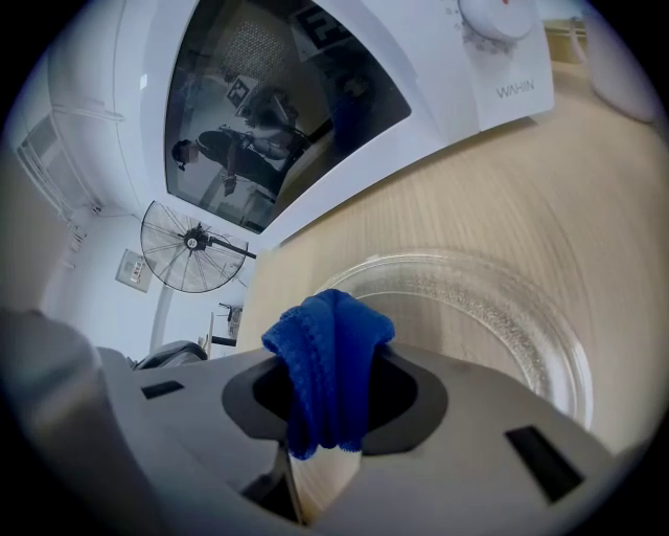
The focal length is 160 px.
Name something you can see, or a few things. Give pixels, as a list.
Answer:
- glass turntable plate (476, 313)

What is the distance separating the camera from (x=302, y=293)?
198mm

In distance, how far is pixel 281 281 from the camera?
258 millimetres

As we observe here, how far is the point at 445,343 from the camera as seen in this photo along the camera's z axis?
75 mm

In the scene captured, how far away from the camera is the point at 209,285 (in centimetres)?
192.3

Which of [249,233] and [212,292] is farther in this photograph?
[212,292]

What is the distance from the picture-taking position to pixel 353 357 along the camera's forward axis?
0.280ft

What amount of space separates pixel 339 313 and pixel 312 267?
11.3cm

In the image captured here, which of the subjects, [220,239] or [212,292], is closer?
[220,239]

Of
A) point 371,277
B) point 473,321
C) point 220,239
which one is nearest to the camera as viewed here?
point 473,321

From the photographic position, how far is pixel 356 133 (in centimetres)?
10.5

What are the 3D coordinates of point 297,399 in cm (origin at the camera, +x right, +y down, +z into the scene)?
(-2.2, 7.6, 7.1)

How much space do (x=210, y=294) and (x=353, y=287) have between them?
102.89 inches

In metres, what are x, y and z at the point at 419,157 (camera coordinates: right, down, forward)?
(0.072, -0.092, 0.113)

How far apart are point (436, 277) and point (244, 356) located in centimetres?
12.3

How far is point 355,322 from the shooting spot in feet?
0.312

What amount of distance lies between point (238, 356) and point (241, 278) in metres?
2.581

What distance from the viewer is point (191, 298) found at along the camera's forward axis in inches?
69.51
